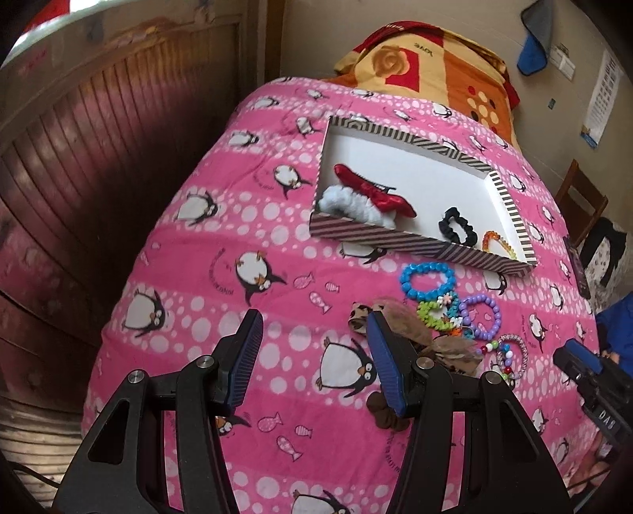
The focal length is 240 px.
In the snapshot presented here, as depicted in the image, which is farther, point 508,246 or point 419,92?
point 419,92

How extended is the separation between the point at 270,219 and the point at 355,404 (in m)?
0.20

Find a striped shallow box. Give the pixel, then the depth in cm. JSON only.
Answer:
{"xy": [415, 242], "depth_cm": 23.9}

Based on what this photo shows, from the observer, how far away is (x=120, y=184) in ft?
0.91

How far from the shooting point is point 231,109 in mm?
568

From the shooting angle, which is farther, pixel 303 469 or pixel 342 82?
pixel 342 82

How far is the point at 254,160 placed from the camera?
0.30 m

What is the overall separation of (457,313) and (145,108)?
0.52 metres

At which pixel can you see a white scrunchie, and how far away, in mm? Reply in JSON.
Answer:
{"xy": [348, 204], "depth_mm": 228}

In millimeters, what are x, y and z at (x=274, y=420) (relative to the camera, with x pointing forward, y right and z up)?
(162, -31, -128)

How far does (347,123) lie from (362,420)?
1.311ft

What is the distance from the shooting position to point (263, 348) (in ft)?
0.63

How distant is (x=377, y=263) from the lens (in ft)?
0.82

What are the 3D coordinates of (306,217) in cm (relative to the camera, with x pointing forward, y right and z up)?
(27.1, -0.8, 4.7)

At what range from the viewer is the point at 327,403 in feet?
0.57

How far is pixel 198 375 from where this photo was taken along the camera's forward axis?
0.07m

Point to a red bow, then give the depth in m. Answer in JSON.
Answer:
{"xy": [372, 190], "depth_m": 0.258}

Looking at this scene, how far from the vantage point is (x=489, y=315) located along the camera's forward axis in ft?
0.76

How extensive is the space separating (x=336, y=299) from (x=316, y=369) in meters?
0.07

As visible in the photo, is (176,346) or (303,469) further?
(176,346)
